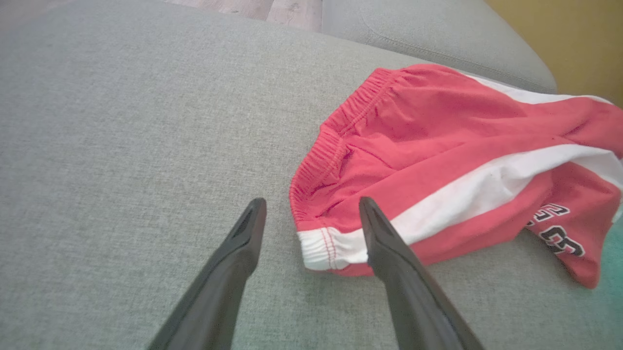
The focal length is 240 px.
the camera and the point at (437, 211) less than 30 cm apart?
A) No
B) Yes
B
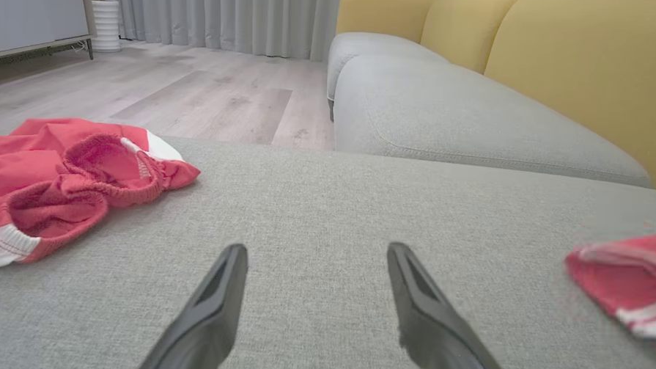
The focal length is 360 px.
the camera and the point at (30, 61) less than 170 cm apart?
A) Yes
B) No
B
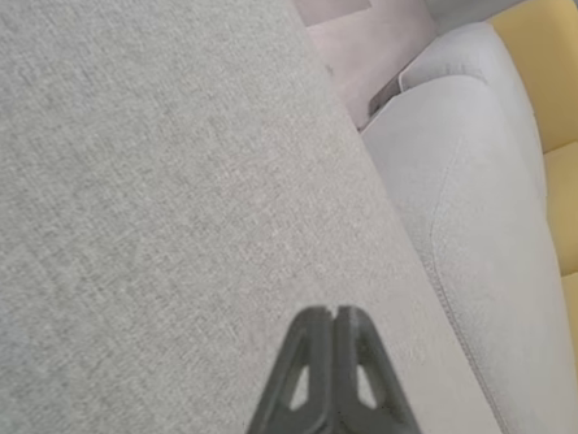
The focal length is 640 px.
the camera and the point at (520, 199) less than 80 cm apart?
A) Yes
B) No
B
